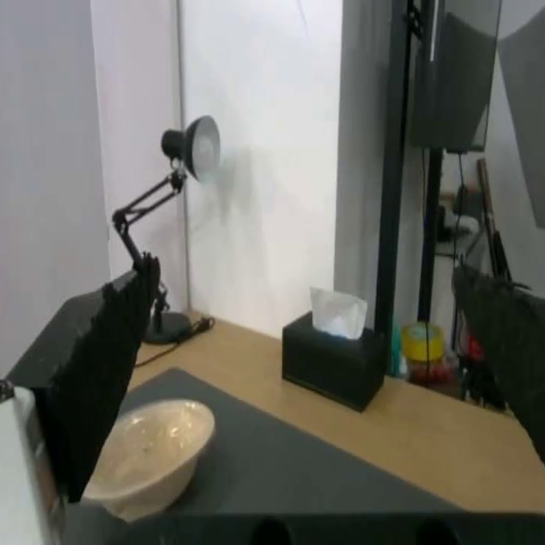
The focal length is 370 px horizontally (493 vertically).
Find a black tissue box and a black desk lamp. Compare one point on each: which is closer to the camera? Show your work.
Black tissue box: at (340, 368), depth ≈ 74.8 cm
Black desk lamp: at (193, 148), depth ≈ 85.9 cm
Compare the depths: 74.8 < 85.9
Answer: black tissue box
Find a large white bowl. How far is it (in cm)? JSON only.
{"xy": [155, 443], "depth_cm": 58.8}
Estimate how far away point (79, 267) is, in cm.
130.9
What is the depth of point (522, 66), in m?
1.467
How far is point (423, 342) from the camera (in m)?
1.022
